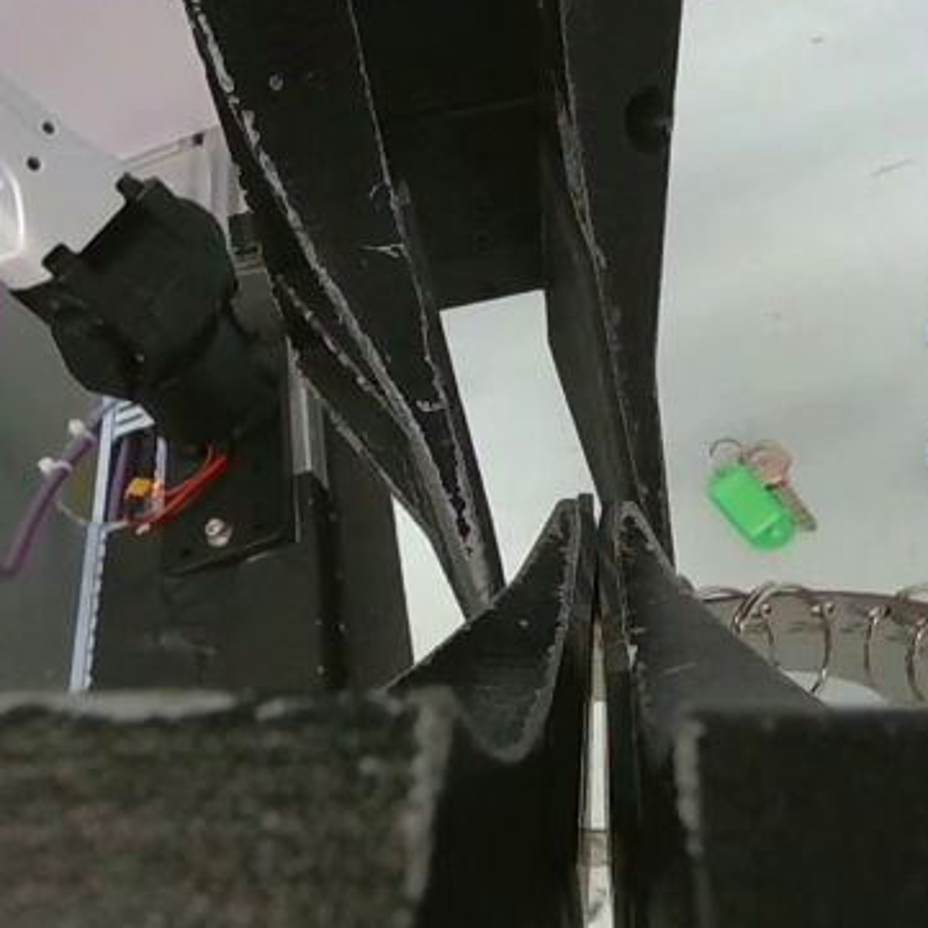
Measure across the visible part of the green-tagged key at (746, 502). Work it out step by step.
Physical size ≈ 4.5 cm
Edge pixels: (715, 471), (784, 540)
Size in the image = √((784 - 715)² + (540 - 471)²) = 98 px
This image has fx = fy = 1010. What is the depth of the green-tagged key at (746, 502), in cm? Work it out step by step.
Distance = focal length × physical size / size in the image = 1010 × 4.5 / 98 = 46.4 cm
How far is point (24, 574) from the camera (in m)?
0.534
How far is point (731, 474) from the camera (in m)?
0.460
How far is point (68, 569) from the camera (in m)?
0.527
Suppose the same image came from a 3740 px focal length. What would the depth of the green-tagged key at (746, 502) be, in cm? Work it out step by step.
Distance = focal length × physical size / size in the image = 3740 × 4.5 / 98 = 171.7 cm
